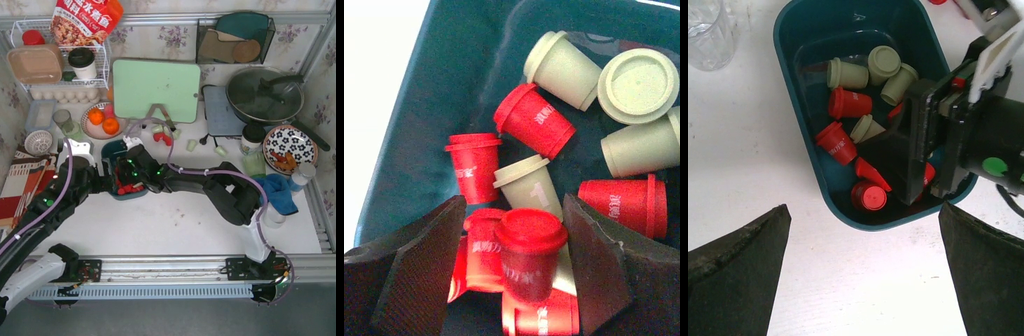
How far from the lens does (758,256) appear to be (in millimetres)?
101

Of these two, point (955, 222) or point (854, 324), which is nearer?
point (955, 222)

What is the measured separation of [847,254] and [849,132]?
137mm

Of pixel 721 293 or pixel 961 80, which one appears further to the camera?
pixel 961 80

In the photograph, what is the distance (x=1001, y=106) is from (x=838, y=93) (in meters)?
0.164

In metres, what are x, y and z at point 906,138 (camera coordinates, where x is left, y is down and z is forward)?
(-0.036, -0.021, 0.199)

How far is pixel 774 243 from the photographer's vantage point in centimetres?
11.9

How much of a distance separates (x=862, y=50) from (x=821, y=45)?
5.1cm

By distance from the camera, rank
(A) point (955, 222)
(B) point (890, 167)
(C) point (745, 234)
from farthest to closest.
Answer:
(B) point (890, 167) > (A) point (955, 222) > (C) point (745, 234)

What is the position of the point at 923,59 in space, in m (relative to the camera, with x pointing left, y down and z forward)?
(-0.076, -0.122, 0.309)

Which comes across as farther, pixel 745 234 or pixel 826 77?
pixel 826 77

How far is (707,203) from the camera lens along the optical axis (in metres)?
0.287

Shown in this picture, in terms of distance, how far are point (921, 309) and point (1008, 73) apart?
0.259m

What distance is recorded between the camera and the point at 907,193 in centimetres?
21.9

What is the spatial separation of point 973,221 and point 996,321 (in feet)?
0.121

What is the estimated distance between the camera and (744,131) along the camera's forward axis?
30.3 centimetres

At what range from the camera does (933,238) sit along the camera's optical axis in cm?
32.5

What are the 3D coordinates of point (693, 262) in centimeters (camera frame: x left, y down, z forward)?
(4.4, 2.6, 7.2)

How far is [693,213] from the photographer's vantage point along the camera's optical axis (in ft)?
0.928

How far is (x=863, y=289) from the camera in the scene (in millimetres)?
303

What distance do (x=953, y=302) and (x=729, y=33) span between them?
38.5 centimetres

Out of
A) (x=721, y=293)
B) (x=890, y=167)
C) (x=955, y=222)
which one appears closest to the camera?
(x=721, y=293)

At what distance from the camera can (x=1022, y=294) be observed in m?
0.076
